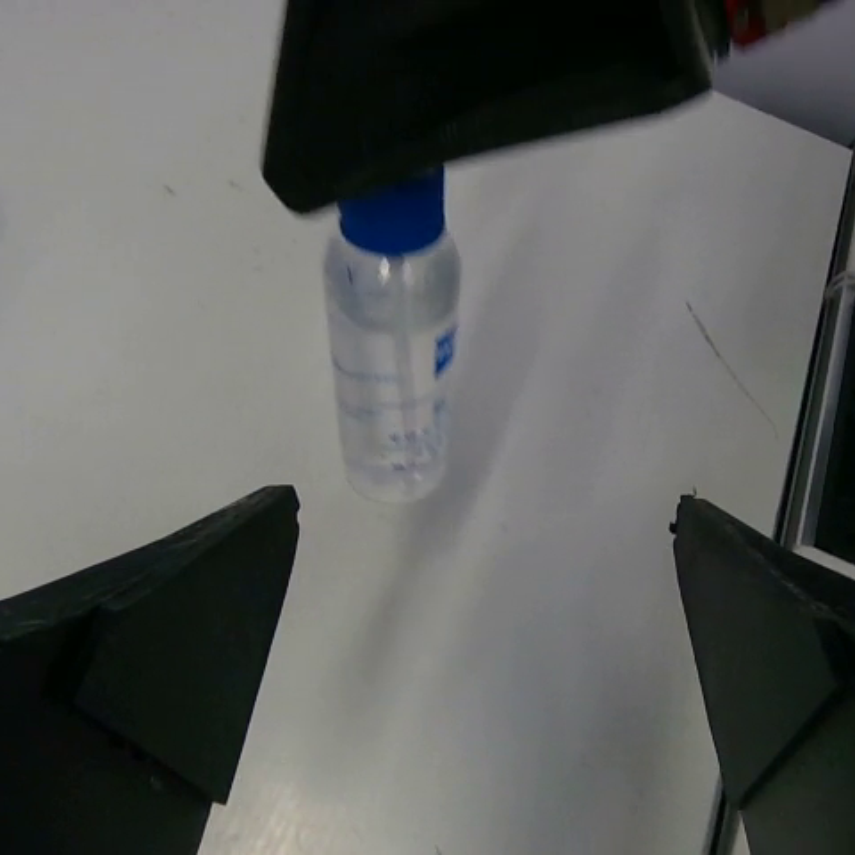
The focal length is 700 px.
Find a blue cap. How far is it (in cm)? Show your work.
Position in the image: (399, 218)
Opposite edges: (345, 238), (443, 204)
Apparent span = √((443 − 345)² + (238 − 204)²) = 104 px
True span ≈ 2.2 cm
Depth = focal length × true span ÷ apparent span = 700 × 2.2 ÷ 104 = 14.8 cm
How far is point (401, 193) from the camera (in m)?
0.137
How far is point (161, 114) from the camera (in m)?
0.438
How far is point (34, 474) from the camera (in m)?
0.327
